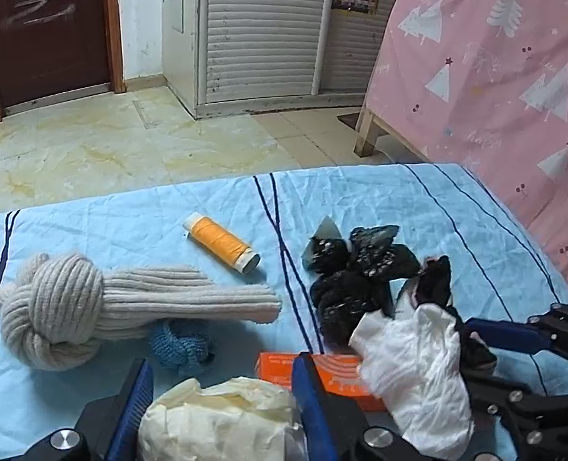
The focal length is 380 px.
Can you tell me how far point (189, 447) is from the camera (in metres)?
0.074

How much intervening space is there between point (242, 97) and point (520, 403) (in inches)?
82.87

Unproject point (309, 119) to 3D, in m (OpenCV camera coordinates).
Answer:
(0.162, -0.649, 2.176)

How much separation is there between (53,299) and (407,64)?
1.688 metres

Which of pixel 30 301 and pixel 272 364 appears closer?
pixel 30 301

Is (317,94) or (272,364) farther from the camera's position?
(317,94)

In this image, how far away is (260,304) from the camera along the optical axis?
189 millimetres

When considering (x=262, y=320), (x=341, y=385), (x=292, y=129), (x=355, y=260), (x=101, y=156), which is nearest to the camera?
(x=341, y=385)

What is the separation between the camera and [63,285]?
15.0 cm

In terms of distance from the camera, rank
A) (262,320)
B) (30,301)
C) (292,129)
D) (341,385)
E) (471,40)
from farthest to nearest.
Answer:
(292,129) > (471,40) > (262,320) > (341,385) > (30,301)

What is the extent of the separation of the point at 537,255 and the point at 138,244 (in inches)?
14.29

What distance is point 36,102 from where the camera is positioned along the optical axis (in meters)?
1.966

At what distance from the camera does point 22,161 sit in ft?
5.093

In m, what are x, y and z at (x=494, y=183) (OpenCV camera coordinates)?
(0.804, -0.194, 1.291)

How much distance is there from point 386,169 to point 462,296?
14.8cm

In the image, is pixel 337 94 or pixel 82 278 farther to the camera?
pixel 337 94

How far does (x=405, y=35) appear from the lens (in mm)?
1474

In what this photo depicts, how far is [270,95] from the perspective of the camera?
2128 mm

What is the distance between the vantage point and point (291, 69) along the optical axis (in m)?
2.070

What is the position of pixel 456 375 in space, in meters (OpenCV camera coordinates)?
(0.085, 0.065, 0.161)

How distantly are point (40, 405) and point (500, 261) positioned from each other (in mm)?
360

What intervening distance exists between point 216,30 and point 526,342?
6.256 feet

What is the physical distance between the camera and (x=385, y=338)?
6.87 inches
